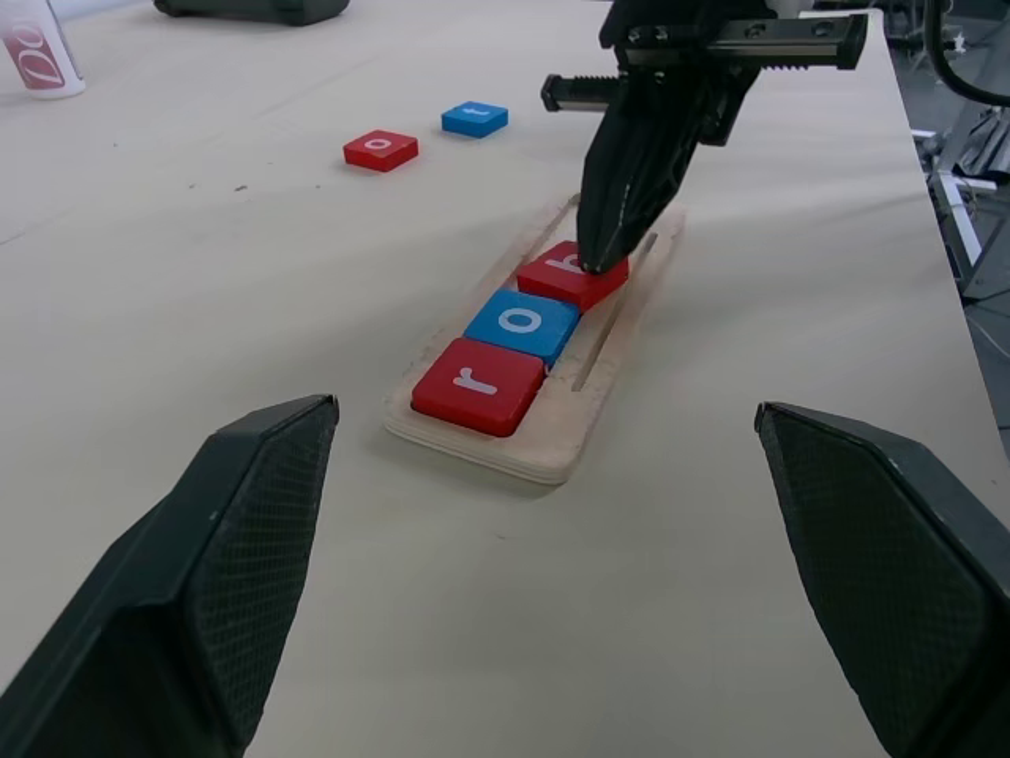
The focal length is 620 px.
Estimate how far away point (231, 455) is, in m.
0.070
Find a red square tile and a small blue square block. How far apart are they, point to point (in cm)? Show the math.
Red square tile: pixel (478, 387), depth ≈ 19.2 cm
Small blue square block: pixel (531, 324), depth ≈ 21.5 cm
Gap across the image ≈ 2.8 cm
Depth gap = 21.5 − 19.2 = 2.3 cm
Total distance = √(gap across the image² + depth gap²) = √(2.8² + 2.3²) = 3.6 cm
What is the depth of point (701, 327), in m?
0.232
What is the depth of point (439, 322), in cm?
23.7
